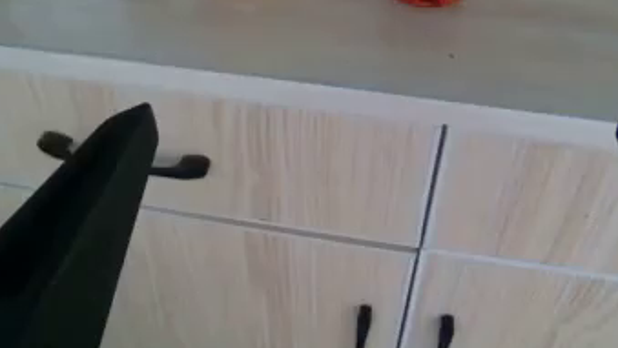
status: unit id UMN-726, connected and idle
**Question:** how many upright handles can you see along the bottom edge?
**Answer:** two

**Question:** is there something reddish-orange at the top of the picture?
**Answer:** yes, there is

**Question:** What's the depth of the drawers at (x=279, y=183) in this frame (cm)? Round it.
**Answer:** About 44 cm

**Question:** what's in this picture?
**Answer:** a light wood-look cabinet with dark handles under a greyish countertop, with a black pointed gripper finger on the left.

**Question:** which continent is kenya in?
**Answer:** africa

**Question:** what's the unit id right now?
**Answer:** the unit id is UMN-726.

